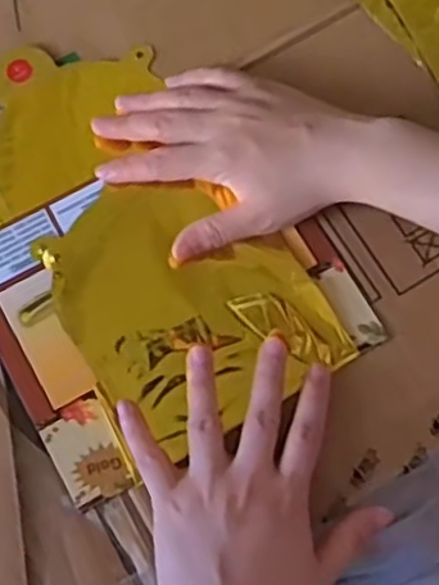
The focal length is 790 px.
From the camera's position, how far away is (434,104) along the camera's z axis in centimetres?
47.8

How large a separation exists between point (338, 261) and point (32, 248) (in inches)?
6.92

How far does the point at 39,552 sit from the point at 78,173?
21.3cm

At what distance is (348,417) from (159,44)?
0.254 m

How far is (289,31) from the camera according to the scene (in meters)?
0.493

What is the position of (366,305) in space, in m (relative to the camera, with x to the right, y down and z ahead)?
(0.083, 0.007, 0.454)

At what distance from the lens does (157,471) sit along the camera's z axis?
420mm

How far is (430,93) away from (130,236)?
20.0cm

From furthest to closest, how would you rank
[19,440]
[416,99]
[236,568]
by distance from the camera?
[416,99], [19,440], [236,568]

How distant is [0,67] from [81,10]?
6.4 centimetres

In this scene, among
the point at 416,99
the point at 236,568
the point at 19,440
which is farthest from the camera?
the point at 416,99

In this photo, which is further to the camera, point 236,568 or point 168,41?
point 168,41

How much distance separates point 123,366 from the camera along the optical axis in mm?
438

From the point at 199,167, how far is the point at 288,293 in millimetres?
86

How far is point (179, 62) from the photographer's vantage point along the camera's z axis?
0.483 metres

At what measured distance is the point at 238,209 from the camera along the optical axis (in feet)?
1.431

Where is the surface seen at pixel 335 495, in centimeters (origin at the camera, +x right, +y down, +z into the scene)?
(6.2, 11.0, 43.4)

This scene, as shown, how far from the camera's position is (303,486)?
1.359 ft

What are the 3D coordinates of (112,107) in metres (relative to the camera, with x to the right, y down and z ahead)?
(-0.065, -0.112, 0.473)

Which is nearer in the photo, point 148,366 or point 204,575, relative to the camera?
point 204,575

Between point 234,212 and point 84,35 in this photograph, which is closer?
point 234,212

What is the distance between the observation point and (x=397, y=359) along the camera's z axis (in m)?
0.449

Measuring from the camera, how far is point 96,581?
42.0cm
